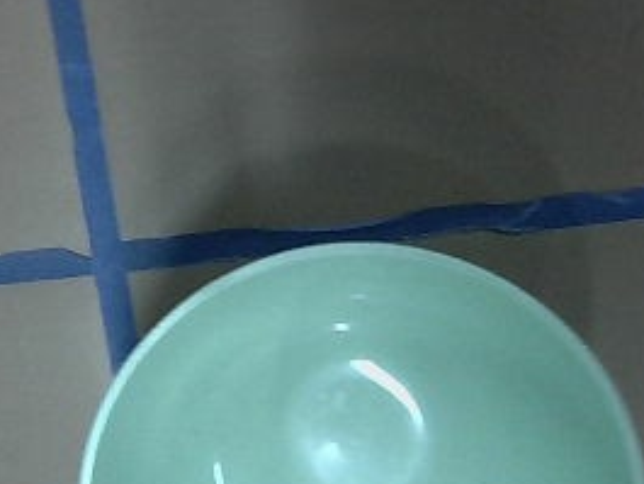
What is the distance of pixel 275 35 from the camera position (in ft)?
1.127

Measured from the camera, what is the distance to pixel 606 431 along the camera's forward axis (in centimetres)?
29.3

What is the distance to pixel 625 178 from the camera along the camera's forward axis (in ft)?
1.149

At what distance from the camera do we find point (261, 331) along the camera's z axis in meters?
0.332

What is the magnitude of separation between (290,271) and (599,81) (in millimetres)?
120

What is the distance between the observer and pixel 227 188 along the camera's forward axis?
35.0 cm

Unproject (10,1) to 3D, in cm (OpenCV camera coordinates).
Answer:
(-9.3, -7.2, 34.2)

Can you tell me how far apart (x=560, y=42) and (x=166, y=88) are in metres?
0.120

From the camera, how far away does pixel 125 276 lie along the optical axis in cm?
35.3

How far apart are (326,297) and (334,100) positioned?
0.061 metres

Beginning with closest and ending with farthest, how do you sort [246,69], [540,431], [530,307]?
[530,307] → [540,431] → [246,69]

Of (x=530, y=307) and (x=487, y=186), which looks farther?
(x=487, y=186)

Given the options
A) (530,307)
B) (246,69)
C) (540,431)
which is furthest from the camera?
(246,69)

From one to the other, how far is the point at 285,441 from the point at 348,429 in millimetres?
20

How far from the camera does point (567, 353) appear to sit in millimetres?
288

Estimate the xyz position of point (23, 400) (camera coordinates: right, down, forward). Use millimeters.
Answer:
(-95, 50, 359)

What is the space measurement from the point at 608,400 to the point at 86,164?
17.1 centimetres

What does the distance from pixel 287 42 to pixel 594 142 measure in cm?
9.9

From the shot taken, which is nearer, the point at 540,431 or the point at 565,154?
the point at 540,431

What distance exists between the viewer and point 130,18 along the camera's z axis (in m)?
0.343

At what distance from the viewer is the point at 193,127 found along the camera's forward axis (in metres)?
0.347

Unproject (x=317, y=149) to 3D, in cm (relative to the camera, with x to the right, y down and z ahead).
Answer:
(-0.1, -2.8, 34.8)

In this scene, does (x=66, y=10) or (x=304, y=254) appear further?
(x=66, y=10)
